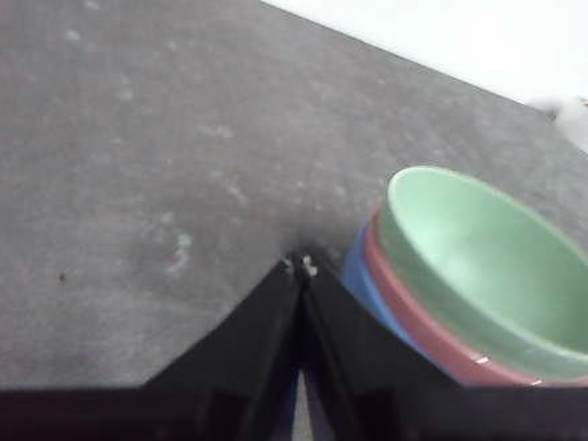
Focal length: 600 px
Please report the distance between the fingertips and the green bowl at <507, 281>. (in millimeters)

311

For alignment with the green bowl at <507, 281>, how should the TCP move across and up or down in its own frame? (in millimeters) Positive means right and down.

138, 153

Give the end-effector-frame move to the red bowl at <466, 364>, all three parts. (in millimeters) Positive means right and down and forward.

75, 116, 108

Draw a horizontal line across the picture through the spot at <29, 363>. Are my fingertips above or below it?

above

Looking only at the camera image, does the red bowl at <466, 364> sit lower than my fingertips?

yes

